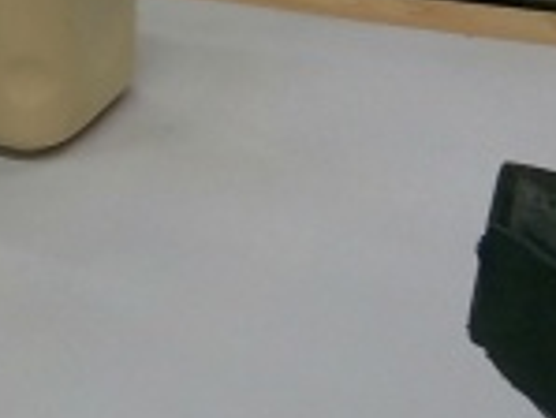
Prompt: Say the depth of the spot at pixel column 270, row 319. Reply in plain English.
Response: The estimated depth of the spot at pixel column 270, row 319 from the camera is 23.9 cm.

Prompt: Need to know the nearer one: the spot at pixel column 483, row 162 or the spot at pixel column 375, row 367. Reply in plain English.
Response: In this photo, of the spot at pixel column 483, row 162 and the spot at pixel column 375, row 367, the one closer to the camera is the spot at pixel column 375, row 367.

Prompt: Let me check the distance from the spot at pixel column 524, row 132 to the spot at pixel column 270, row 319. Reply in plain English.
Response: Taking depth into account, the spot at pixel column 524, row 132 and the spot at pixel column 270, row 319 are 14.7 cm apart.

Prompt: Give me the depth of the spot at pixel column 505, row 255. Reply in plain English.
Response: Along the camera's viewing axis, the spot at pixel column 505, row 255 is 10.0 cm out.

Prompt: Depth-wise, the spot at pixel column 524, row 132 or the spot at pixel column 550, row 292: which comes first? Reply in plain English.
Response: Of the spot at pixel column 524, row 132 and the spot at pixel column 550, row 292, the camera is closer to the spot at pixel column 550, row 292.

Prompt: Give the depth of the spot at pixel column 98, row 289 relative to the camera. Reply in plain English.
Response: As far as I can tell, the spot at pixel column 98, row 289 is 24.1 cm from the camera.

